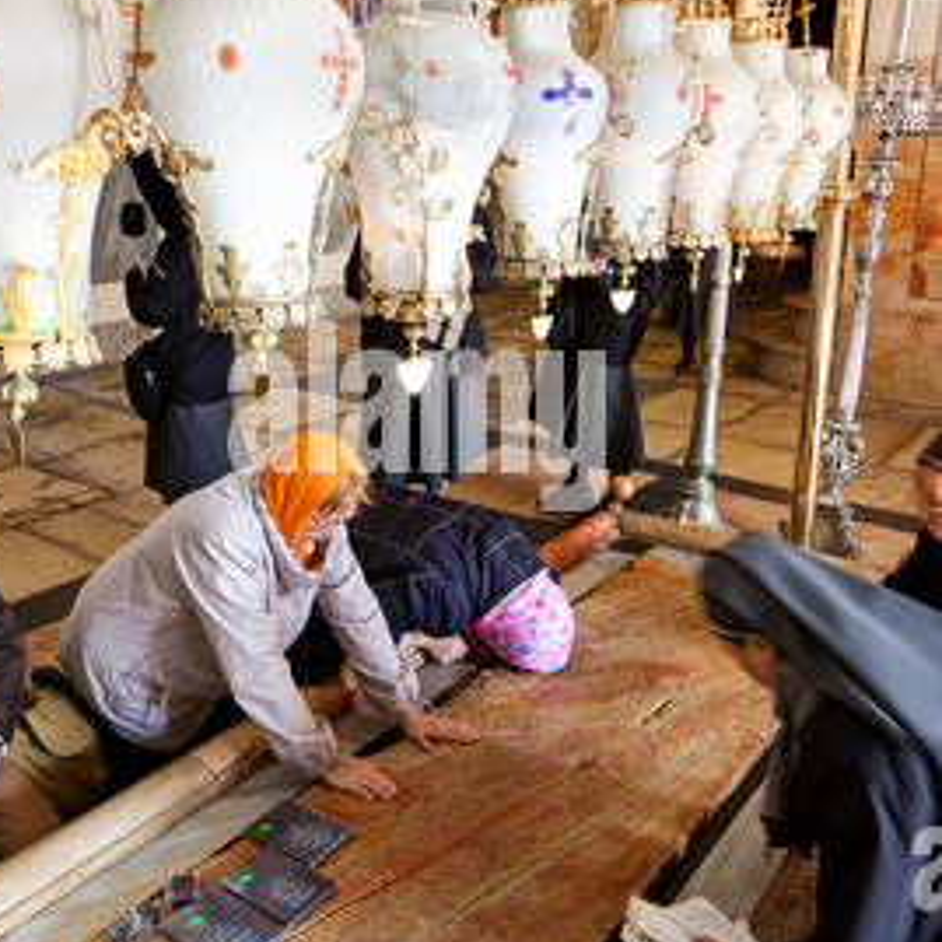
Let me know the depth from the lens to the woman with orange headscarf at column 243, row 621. 281 centimetres from the camera.
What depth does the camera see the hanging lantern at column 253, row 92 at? 156 centimetres from the camera.
